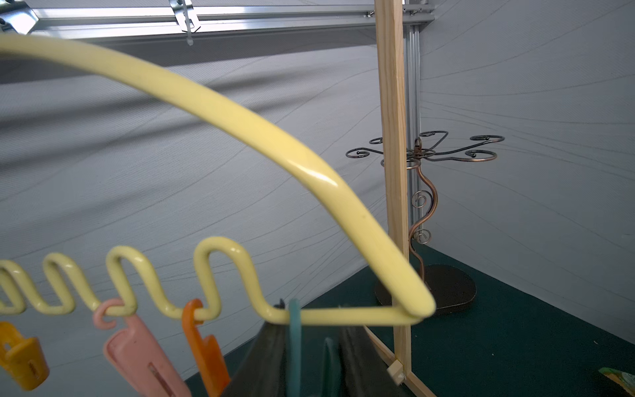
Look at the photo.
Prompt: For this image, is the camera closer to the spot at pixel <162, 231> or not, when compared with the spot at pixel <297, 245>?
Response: Yes

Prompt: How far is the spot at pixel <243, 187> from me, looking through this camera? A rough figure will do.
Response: 44 cm

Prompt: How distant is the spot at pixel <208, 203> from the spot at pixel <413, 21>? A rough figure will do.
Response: 56 cm

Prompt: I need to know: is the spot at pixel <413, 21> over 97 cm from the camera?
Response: No

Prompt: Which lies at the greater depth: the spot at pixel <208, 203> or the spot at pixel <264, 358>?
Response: The spot at pixel <208, 203>

